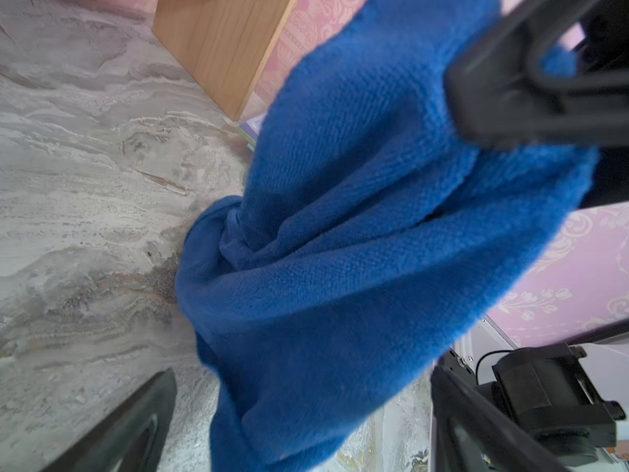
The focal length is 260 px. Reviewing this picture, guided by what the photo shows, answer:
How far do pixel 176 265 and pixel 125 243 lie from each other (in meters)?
0.04

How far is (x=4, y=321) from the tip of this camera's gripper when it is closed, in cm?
19.3

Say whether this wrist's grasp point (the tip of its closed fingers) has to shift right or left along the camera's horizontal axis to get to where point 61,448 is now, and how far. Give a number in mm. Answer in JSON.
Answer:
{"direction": "left", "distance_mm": 136}

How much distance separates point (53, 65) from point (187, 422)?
14.45 inches

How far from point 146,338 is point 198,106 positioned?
32.7 cm

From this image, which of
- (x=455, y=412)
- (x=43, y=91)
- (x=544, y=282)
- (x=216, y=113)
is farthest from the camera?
(x=544, y=282)

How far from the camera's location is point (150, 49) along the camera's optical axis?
0.40 meters

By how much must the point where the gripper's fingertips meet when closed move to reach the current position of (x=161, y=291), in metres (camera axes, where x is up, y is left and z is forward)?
(0.006, 0.125, 0.122)

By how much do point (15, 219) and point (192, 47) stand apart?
0.35m

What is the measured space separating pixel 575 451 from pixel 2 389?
17.66 inches

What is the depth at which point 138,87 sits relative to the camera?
334 mm

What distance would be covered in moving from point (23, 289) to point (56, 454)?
0.10m

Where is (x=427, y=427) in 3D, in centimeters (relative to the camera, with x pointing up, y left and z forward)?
(-21.1, -13.2, 31.9)

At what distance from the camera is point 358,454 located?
24.8cm

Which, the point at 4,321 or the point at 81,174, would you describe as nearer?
the point at 4,321

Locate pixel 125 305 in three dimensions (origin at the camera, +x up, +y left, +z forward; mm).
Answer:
(-50, 144, 196)

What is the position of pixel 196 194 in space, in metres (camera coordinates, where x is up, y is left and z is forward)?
(0.045, 0.136, 0.298)

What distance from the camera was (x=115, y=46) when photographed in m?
0.35

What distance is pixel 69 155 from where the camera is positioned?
0.23m

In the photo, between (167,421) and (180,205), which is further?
(180,205)

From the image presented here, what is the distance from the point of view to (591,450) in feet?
0.85

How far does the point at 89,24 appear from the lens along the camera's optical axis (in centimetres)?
34.3

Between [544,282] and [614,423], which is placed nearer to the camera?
[614,423]

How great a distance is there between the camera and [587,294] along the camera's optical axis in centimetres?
52.6

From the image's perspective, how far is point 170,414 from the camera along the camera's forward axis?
0.09m

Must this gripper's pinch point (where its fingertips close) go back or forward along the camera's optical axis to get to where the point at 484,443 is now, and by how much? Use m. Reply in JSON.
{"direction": "back", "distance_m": 0.025}

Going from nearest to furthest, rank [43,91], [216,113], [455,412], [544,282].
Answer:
1. [455,412]
2. [43,91]
3. [216,113]
4. [544,282]
